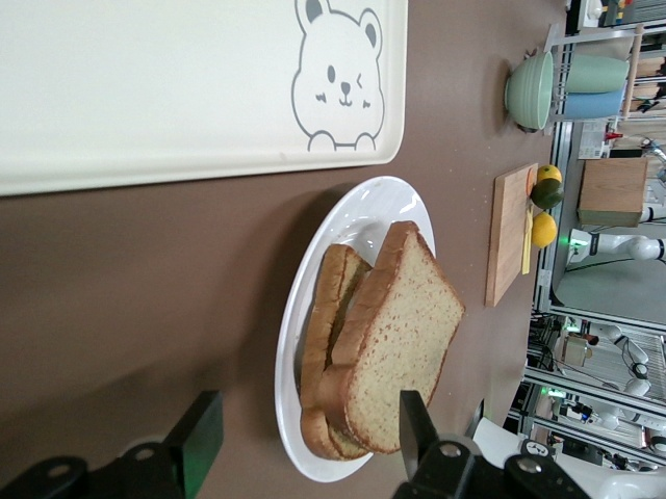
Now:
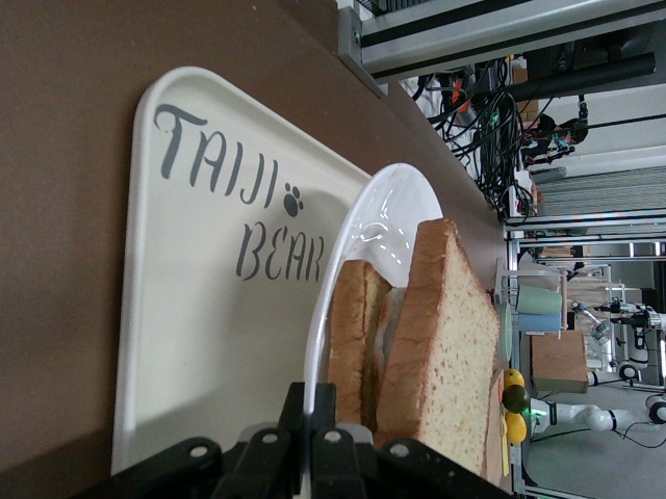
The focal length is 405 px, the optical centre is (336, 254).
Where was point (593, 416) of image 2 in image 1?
[639, 245]
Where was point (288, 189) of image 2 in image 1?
out of view
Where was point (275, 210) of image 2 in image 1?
out of view
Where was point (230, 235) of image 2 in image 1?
out of view
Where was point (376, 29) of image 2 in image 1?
out of view
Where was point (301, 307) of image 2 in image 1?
out of view
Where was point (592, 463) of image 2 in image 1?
[627, 289]
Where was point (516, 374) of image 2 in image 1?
[553, 170]
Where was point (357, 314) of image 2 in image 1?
moved
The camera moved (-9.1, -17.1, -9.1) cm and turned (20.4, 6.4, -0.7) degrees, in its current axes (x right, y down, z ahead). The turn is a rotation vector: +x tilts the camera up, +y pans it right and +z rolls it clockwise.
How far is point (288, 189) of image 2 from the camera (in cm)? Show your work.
In image 1: out of view, so can't triangulate
Estimated depth: about 23.5 cm
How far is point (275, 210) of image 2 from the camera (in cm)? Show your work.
In image 1: out of view, so can't triangulate
Estimated depth: about 22.3 cm
